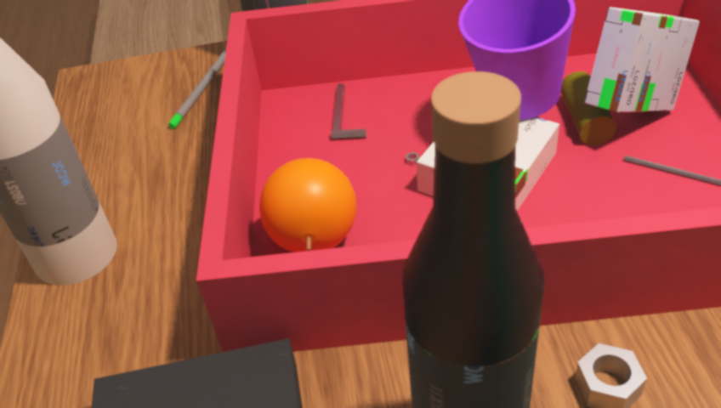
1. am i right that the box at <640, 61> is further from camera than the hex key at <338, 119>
no
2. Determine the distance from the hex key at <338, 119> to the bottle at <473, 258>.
About 35.4 cm.
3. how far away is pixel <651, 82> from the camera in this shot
About 55.6 cm.
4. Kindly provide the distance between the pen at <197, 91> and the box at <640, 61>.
About 37.4 cm, straight-line.
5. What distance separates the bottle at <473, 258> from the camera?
About 28.3 cm from the camera.
